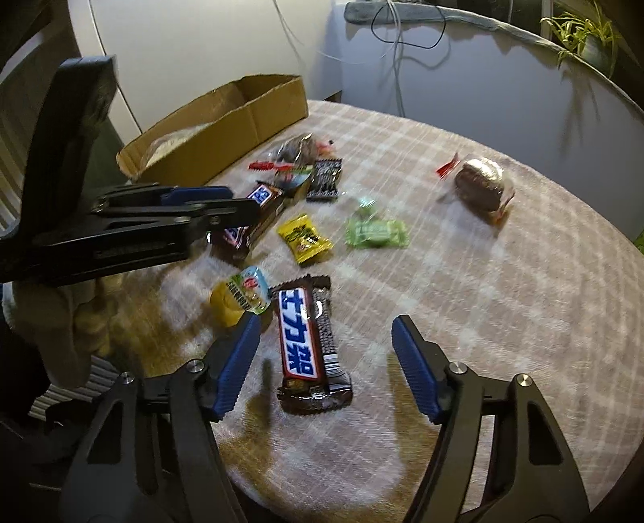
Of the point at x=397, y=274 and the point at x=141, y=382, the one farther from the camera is the point at x=397, y=274.
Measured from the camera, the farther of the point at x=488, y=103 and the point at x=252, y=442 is the point at x=488, y=103.
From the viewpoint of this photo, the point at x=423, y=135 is 0.265 m away.
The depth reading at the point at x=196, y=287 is 0.177 m.
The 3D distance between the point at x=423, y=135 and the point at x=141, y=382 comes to 0.338 m.
